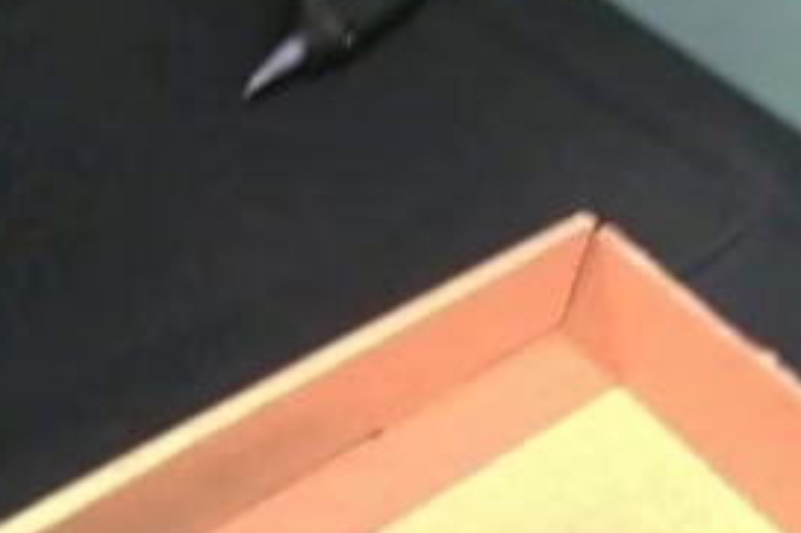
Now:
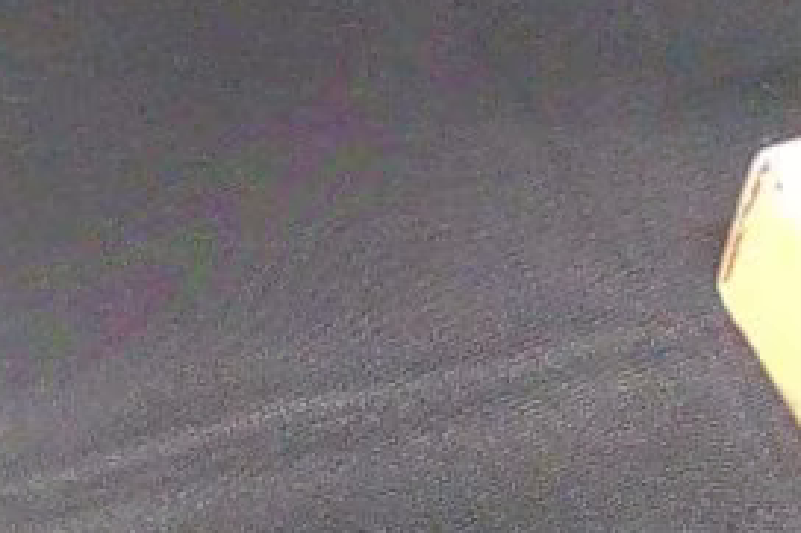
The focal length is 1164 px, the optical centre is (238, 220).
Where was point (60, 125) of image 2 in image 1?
out of view
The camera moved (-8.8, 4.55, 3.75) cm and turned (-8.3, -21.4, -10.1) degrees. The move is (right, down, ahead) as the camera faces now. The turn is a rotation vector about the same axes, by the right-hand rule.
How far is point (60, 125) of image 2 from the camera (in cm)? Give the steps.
In image 1: out of view, so can't triangulate
Estimated depth ≈ 27.8 cm
